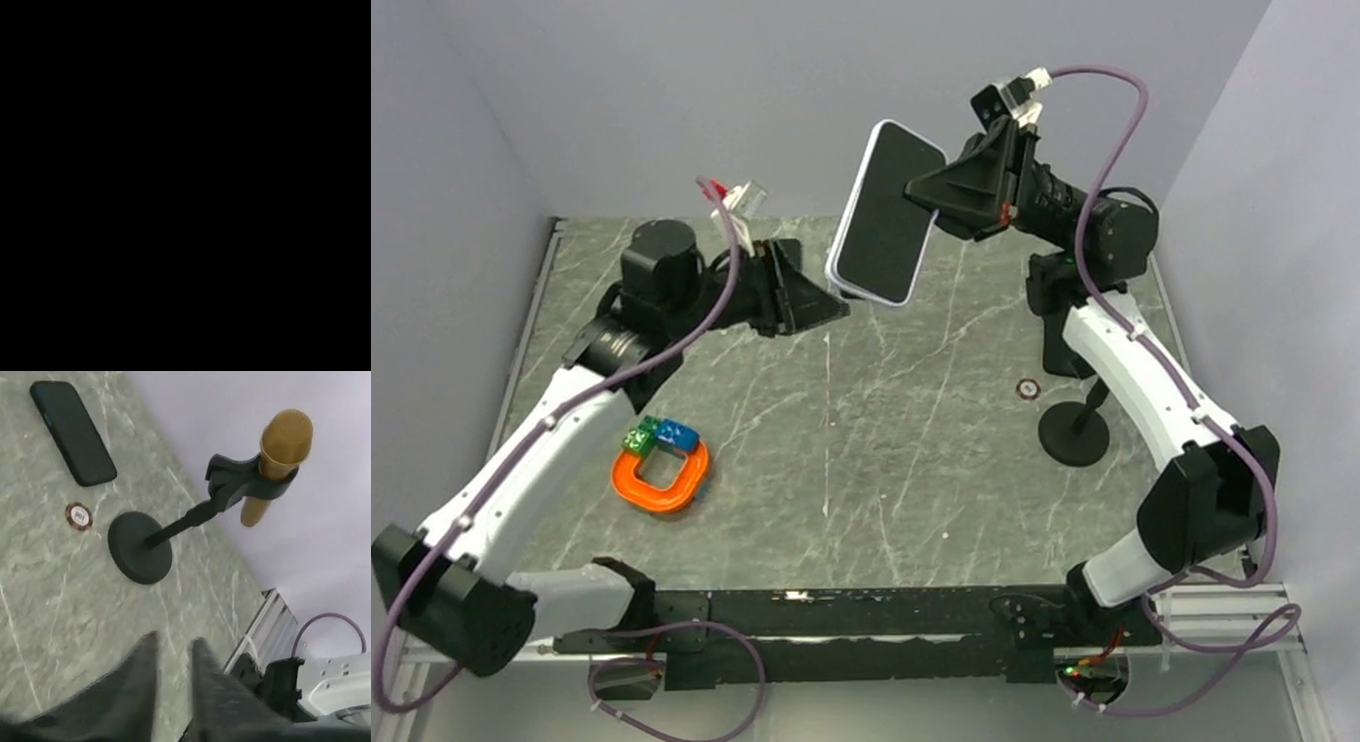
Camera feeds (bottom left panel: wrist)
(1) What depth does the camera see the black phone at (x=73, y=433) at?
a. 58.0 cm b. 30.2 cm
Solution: a. 58.0 cm
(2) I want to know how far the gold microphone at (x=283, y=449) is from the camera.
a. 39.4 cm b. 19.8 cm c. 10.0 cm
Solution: a. 39.4 cm
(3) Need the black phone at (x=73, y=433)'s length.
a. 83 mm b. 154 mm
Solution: b. 154 mm
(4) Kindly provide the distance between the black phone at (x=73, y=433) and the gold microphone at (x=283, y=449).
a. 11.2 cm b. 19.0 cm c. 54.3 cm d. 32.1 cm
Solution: d. 32.1 cm
